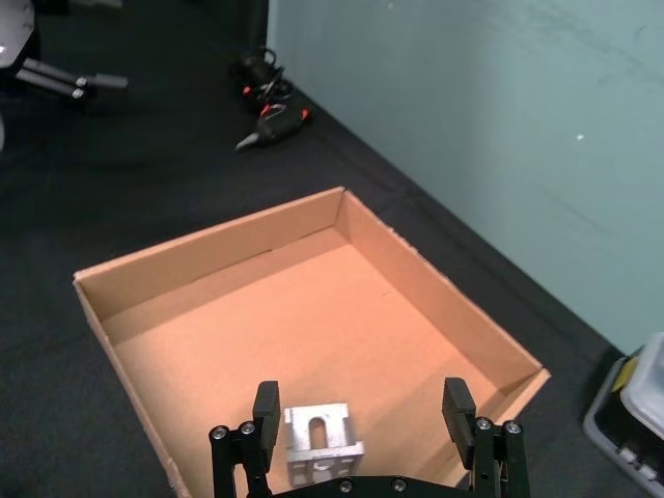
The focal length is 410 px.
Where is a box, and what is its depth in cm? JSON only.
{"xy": [240, 312], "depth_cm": 27.5}
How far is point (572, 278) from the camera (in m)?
0.617
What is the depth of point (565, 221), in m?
0.598
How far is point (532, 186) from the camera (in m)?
0.620
